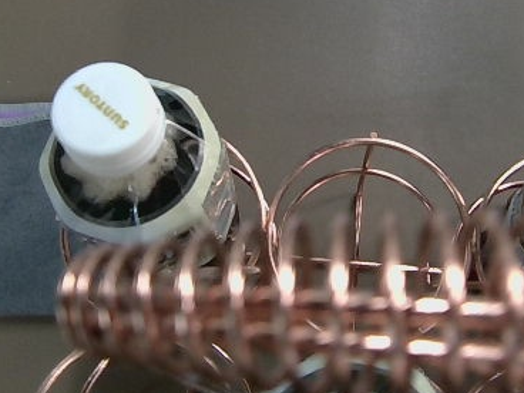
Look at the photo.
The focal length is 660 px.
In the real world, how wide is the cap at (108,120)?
30 millimetres.
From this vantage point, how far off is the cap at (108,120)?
187 millimetres.
